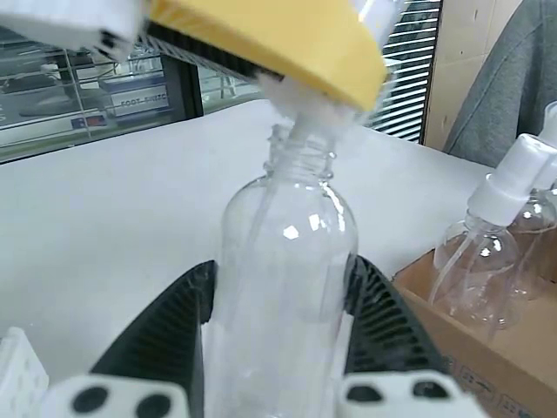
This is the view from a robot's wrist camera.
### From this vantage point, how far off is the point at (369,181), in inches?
19.6in

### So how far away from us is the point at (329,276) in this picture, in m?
0.121m

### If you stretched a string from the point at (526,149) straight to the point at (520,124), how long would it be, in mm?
385mm

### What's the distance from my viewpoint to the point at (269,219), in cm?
11.3cm

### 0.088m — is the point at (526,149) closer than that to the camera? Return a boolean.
false

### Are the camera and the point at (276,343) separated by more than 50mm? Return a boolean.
true

